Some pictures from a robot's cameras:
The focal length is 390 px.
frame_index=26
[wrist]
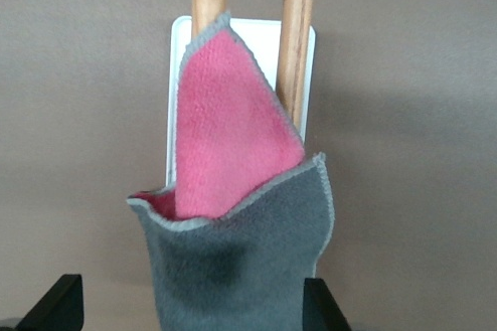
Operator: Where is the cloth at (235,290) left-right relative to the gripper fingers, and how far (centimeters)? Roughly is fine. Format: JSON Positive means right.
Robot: {"right_cm": 2}
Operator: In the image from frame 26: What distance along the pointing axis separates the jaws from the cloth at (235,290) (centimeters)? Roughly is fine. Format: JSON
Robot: {"result_cm": 3}
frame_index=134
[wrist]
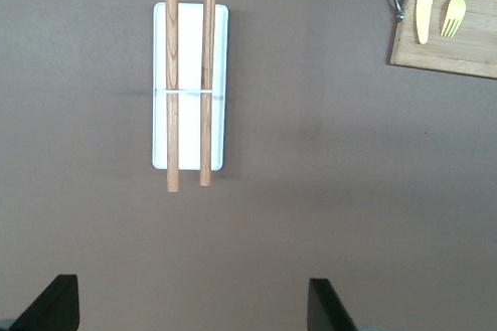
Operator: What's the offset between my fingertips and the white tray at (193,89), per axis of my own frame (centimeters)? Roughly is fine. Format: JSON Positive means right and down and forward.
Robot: {"right_cm": -2, "down_cm": -12, "forward_cm": 36}
